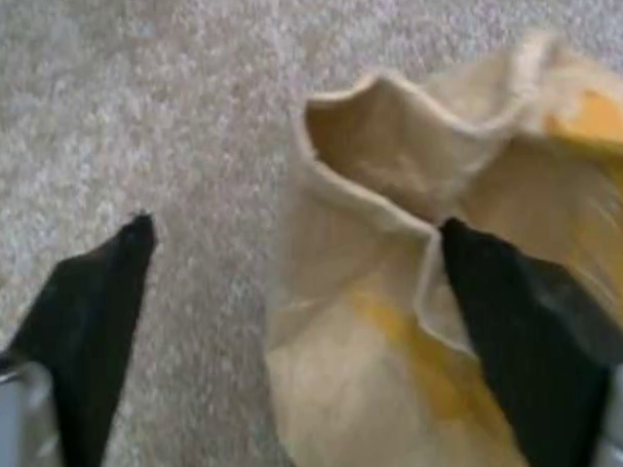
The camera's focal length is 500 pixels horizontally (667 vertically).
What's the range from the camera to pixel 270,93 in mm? 199 mm
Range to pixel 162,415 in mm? 151 mm
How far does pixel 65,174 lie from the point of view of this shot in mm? 179 mm
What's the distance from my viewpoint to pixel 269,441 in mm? 151 mm
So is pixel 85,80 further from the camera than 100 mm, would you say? Yep
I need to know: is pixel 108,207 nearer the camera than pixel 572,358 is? Nope
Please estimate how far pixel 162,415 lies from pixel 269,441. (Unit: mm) 34 mm
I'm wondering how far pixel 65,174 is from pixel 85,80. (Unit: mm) 35 mm
